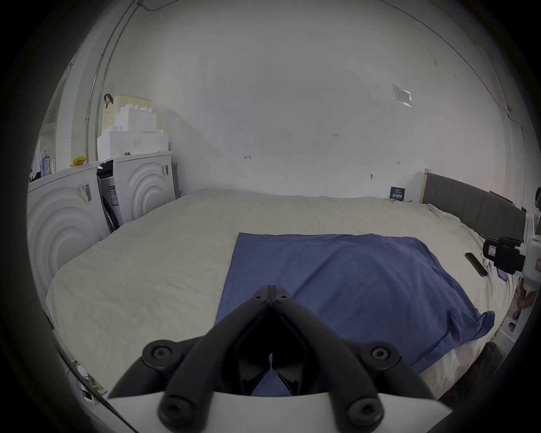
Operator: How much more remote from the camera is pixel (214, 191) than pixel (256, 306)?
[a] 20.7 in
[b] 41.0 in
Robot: b
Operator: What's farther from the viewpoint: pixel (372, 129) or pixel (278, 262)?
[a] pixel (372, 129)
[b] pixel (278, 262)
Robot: a
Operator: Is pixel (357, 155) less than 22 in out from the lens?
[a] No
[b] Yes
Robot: a
